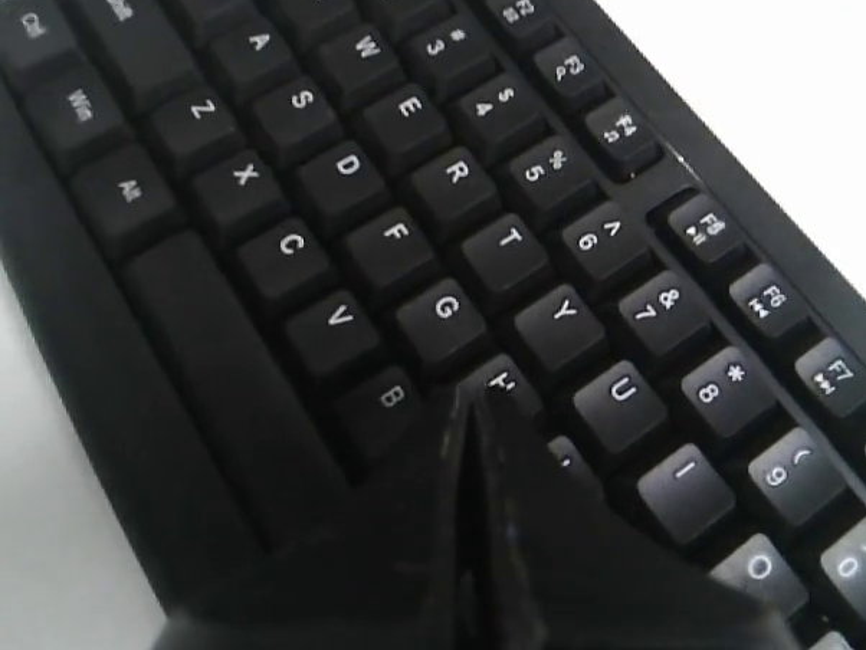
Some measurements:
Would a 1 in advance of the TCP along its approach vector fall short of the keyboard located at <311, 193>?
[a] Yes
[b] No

a

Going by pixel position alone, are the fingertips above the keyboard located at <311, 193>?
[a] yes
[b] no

b

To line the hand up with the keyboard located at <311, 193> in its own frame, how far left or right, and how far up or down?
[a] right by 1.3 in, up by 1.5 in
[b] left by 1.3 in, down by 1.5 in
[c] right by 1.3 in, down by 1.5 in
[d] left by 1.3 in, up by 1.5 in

d

